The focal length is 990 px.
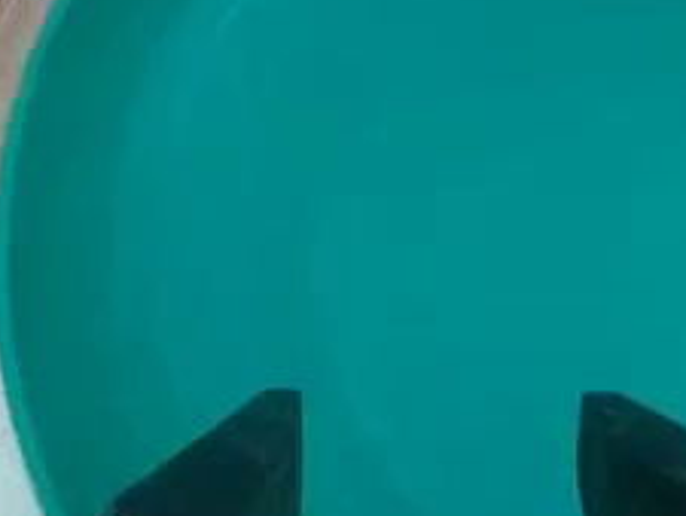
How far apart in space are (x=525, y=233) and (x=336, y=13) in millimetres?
68

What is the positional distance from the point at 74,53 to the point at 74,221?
34 mm

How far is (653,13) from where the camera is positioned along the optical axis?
23.2cm

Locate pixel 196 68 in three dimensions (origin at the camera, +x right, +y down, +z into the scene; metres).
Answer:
(-0.032, -0.041, 0.217)

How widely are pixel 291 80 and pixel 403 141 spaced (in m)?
0.029

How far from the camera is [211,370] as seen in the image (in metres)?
0.195

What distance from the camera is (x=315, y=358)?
0.647ft

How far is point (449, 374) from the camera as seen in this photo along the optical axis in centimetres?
19.6

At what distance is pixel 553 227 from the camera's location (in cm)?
20.9

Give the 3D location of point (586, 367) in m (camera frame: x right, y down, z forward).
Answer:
(0.048, 0.022, 0.196)

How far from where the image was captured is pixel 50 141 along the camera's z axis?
0.191 m

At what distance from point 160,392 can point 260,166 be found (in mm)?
54

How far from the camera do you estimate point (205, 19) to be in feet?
0.722

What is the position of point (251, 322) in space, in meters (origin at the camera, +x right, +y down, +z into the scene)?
(-0.018, 0.013, 0.200)

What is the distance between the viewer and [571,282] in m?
0.204

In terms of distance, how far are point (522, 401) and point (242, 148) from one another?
0.262 feet

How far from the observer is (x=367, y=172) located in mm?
215

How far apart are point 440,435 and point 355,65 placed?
0.086m
